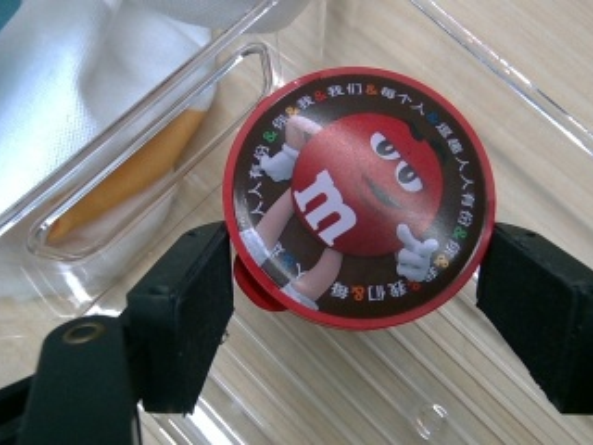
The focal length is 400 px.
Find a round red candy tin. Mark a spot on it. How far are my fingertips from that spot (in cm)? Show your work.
Where the fingertips would meet: pixel (353, 245), depth ≈ 11.2 cm
Round red candy tin: pixel (358, 182), depth ≈ 7.9 cm
Forward = object depth − fingertip depth = 7.9 − 11.2 = -3.3 cm
Right of the fingertips ≈ -0.2 cm
Down from the fingertips ≈ -1.4 cm
Distance = √(forward² + right² + down²) = √((-3.3)² + (-0.2)² + (-1.4)²) = 3.6 cm
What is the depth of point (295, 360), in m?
0.160
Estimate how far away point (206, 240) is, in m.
0.086
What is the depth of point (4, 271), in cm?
13.2
